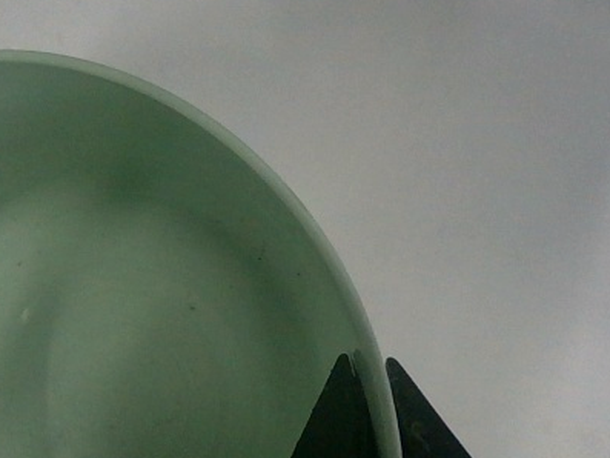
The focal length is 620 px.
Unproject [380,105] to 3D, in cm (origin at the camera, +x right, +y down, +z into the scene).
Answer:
(2.4, -3.9, 19.9)

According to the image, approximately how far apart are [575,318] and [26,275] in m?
0.15

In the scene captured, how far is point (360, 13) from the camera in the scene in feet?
0.68

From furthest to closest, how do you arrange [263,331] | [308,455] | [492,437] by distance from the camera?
[492,437] → [263,331] → [308,455]

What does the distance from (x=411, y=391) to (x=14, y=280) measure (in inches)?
3.57

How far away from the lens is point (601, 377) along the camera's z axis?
0.18 m

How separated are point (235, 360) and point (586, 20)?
16.5 centimetres

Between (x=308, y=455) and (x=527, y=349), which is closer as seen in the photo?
(x=308, y=455)

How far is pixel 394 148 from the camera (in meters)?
0.20

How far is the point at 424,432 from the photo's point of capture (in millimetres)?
78

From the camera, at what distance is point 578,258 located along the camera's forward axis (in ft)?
0.61

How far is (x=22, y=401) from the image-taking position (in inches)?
5.21

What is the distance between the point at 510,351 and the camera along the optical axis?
18.1 cm

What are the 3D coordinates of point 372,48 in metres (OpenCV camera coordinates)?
(0.022, -0.059, 0.204)

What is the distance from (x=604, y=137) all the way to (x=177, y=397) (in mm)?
153

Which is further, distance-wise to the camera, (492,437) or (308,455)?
(492,437)

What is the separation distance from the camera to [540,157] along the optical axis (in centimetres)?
19.5

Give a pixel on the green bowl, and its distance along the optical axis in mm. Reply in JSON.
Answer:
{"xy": [71, 363], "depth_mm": 132}
